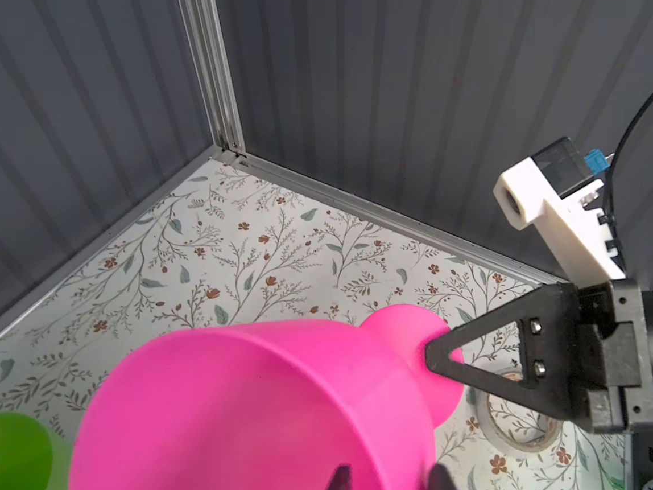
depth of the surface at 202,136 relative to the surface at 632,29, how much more It's 39.0 centimeters farther away.
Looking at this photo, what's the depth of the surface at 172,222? It's about 61.6 centimeters away.
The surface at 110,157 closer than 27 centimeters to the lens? no
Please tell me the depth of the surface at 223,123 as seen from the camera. It's 75.3 centimeters away.
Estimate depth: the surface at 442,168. Roughly 58.1 centimeters from the viewpoint.
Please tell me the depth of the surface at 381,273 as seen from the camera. Depth: 54.8 centimeters.
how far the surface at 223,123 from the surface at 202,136 They're about 4.3 centimeters apart.
